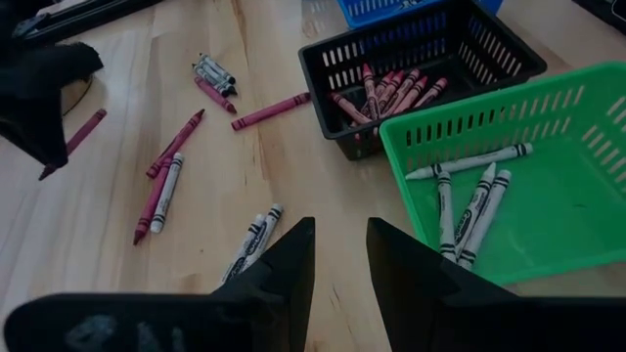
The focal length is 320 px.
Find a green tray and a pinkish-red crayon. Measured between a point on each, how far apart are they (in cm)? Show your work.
Green tray: pixel (558, 231), depth ≈ 19.9 cm
Pinkish-red crayon: pixel (142, 228), depth ≈ 27.7 cm
Difference in the image plane ≈ 30.6 cm
Depth difference = 27.7 − 19.9 = 7.8 cm
Distance = √(difference in the image plane² + depth difference²) = √(30.6² + 7.8²) = 31.6 cm
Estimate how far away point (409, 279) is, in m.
0.07
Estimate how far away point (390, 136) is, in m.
0.21
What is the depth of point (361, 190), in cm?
25.1
